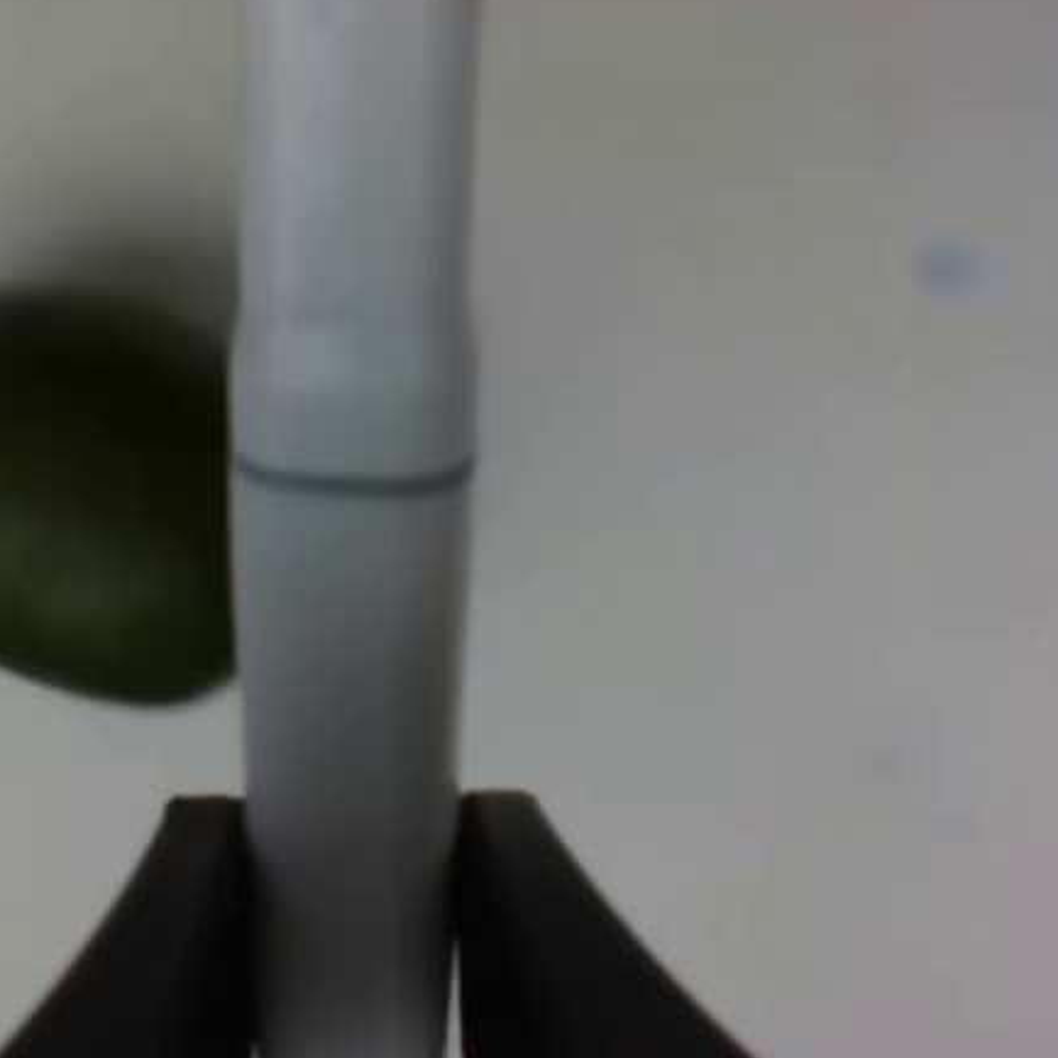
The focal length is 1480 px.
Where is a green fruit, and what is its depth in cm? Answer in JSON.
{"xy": [42, 480], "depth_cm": 21.3}
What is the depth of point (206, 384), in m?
0.228
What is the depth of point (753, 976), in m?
0.286
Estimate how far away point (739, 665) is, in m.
0.267
